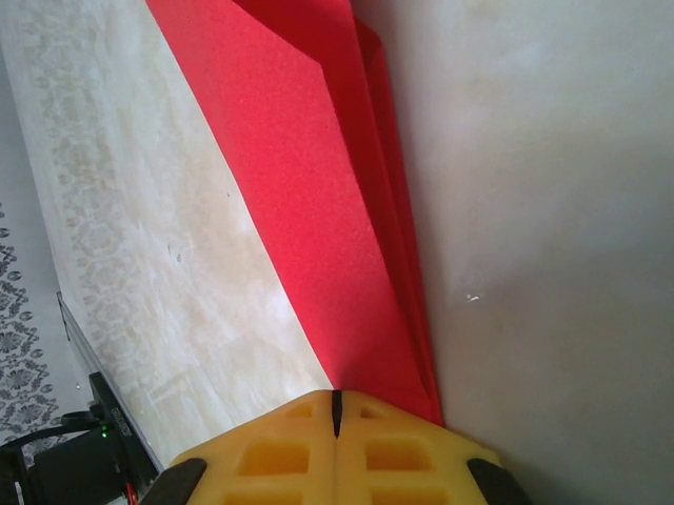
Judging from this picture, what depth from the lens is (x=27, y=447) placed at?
33.6cm

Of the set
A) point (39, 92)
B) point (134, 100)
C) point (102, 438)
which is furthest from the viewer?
point (102, 438)

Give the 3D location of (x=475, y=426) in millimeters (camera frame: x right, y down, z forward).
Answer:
(23, 29, 69)

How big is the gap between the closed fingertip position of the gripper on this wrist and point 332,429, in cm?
2.2

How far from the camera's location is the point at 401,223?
6.9 centimetres

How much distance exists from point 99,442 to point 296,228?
0.358m

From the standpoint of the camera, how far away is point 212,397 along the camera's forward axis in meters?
0.170

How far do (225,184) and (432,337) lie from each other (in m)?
0.075

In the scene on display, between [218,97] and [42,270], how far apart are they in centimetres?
59.7

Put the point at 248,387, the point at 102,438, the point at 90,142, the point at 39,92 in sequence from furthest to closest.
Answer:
the point at 102,438 → the point at 39,92 → the point at 90,142 → the point at 248,387

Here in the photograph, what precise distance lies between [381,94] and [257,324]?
0.260 ft

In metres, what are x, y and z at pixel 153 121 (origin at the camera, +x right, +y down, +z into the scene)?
(-0.067, -0.049, 0.149)

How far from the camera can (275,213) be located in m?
0.089

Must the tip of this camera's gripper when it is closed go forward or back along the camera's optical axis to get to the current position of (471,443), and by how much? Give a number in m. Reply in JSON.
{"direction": "back", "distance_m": 0.026}

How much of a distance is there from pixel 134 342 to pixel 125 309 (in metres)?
0.022

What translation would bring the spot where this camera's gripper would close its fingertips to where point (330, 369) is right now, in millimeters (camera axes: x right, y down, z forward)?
(-2, -10, 0)

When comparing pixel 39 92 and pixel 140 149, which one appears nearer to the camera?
pixel 140 149

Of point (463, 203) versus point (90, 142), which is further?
point (90, 142)

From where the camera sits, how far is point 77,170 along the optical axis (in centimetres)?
27.4

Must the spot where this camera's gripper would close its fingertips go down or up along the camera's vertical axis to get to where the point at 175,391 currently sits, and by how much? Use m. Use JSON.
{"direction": "down", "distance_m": 0.034}

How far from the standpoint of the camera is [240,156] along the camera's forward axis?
9.1 cm

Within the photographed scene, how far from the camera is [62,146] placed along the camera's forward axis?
29.7cm

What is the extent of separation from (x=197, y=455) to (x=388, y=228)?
0.047 m

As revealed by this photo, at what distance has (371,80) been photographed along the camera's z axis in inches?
2.57

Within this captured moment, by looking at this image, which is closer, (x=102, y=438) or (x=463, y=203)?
(x=463, y=203)

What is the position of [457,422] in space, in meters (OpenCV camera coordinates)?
(0.021, 0.029, 0.072)

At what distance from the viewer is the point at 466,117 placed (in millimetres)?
58
